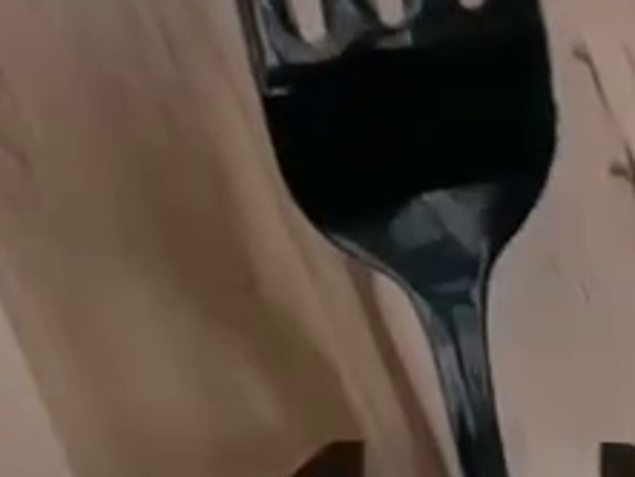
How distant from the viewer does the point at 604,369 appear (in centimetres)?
11.0

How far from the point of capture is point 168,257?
4.38 inches

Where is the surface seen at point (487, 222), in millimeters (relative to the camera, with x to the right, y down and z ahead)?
(17, -1, 92)

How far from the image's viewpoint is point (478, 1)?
0.300ft

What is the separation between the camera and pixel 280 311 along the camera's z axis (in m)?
0.112

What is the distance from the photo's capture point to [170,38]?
0.352 ft

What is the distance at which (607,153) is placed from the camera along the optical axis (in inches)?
4.18

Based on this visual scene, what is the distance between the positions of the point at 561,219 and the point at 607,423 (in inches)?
1.04

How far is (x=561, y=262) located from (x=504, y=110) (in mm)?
26

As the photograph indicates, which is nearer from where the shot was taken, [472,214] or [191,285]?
[472,214]

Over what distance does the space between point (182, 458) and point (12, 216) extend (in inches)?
1.37

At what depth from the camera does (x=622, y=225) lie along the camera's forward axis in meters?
0.107

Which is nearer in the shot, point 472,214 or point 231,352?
point 472,214

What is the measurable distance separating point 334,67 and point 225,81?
0.019 metres

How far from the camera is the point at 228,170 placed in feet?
0.358

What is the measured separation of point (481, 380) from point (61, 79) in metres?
0.057

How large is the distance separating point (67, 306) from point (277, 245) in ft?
0.085

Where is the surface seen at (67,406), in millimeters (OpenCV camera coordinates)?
(-30, 21, 115)

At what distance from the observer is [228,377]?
0.113m

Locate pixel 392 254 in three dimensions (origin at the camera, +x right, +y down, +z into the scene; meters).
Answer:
(0.008, 0.002, 0.093)
